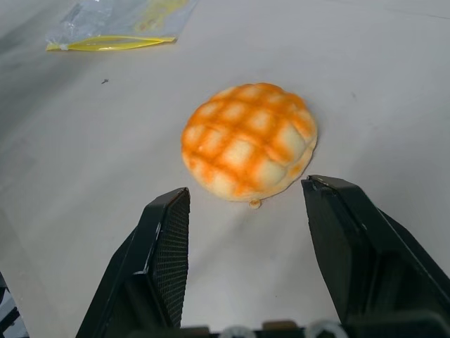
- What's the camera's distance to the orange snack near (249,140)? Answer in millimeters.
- Around 175 millimetres
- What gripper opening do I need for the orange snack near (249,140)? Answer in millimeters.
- Around 90 millimetres
